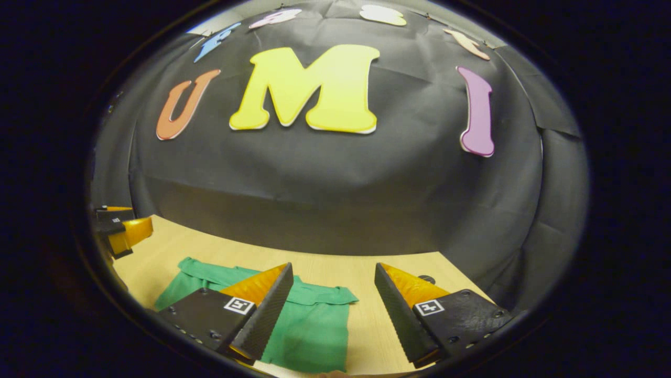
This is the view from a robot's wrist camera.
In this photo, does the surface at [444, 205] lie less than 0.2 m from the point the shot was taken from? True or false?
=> false
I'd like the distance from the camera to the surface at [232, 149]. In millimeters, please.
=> It's about 329 mm away.
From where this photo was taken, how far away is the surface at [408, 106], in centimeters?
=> About 30.3 cm from the camera.
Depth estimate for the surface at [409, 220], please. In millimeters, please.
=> About 393 mm.
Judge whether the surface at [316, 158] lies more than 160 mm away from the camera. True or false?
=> true
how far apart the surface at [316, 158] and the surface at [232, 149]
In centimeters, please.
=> Best guess: 20.7 cm.
